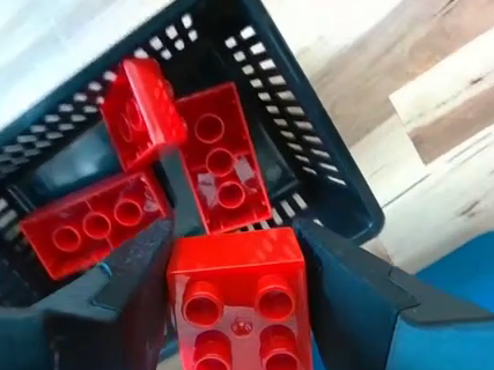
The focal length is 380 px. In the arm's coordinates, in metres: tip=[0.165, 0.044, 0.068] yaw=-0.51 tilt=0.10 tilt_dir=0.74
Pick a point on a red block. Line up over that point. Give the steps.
Red block: pixel (240, 306)
Going straight down, the gripper lands at: (239, 237)
Gap right in the image ~ -0.003 m
Gap up in the image ~ -0.005 m
Image right, in the arm's axes = (cos(yaw), sin(yaw)) = (cos(-0.51), sin(-0.51)) = (0.873, -0.488)
Image up, in the arm's axes = (-sin(yaw), cos(yaw)) = (0.488, 0.873)
Move = gap right * image right + gap up * image up = -0.003 * (0.873, -0.488) + (-0.005) * (0.488, 0.873) = (-0.005, -0.003) m
Goal = tip + move = (0.165, 0.044) + (-0.005, -0.003) = (0.160, 0.041) m
Length of the move = sqrt((-0.005)**2 + (-0.003)**2) = 0.006 m
Lined up already (within 0.02 m)? 0.006 < 0.02, so yes
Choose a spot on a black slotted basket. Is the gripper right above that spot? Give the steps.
Black slotted basket: pixel (296, 76)
Going straight down, the gripper lands at: (239, 237)
Gap right in the image ~ 0.022 m
Gap up in the image ~ 0.045 m
Image right, in the arm's axes = (cos(yaw), sin(yaw)) = (cos(-0.51), sin(-0.51)) = (0.873, -0.488)
Image up, in the arm's axes = (-sin(yaw), cos(yaw)) = (0.488, 0.873)
Move = gap right * image right + gap up * image up = 0.022 * (0.873, -0.488) + 0.045 * (0.488, 0.873) = (0.041, 0.029) m
Goal = tip + move = (0.165, 0.044) + (0.041, 0.029) = (0.206, 0.073) m
Length of the move = sqrt(0.041**2 + 0.029**2) = 0.050 m
Lined up (within 0.02 m)? 0.050 >= 0.02, so no
